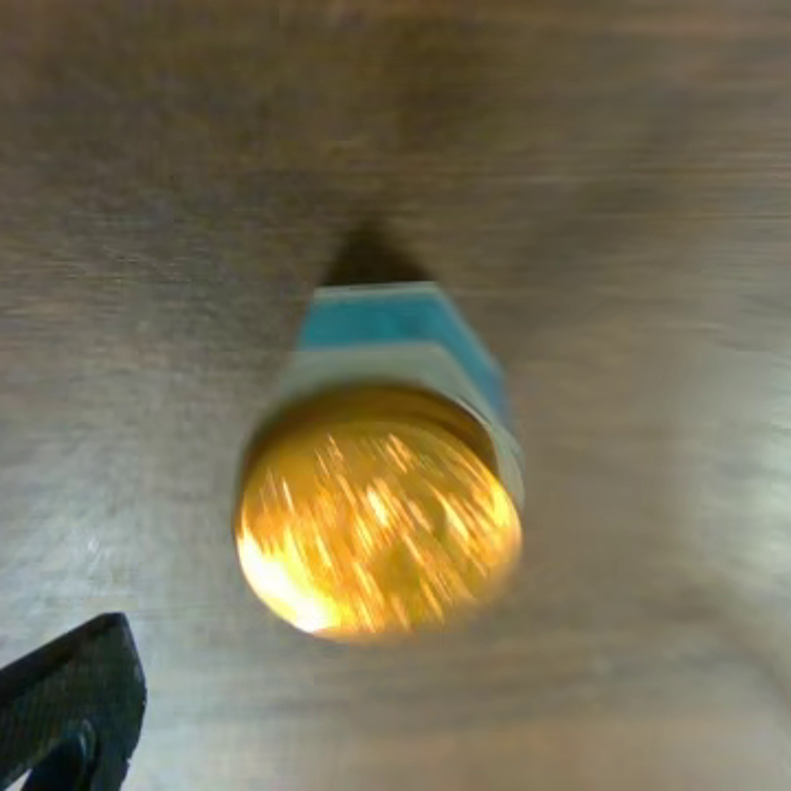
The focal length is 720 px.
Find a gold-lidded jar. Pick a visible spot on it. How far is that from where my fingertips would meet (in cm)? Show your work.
Where the fingertips would meet: at (485, 649), depth ≈ 9.5 cm
Gold-lidded jar: at (374, 515), depth ≈ 9.8 cm
Forward = object depth − fingertip depth = 9.8 − 9.5 = 0.3 cm
Right of the fingertips ≈ -1.5 cm
Down from the fingertips ≈ -1.8 cm
Distance = √(forward² + right² + down²) = √(0.3² + (-1.5)² + (-1.8)²) = 2.4 cm
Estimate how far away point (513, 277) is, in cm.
14.4
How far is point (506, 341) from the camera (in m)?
0.150
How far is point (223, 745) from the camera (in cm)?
19.8
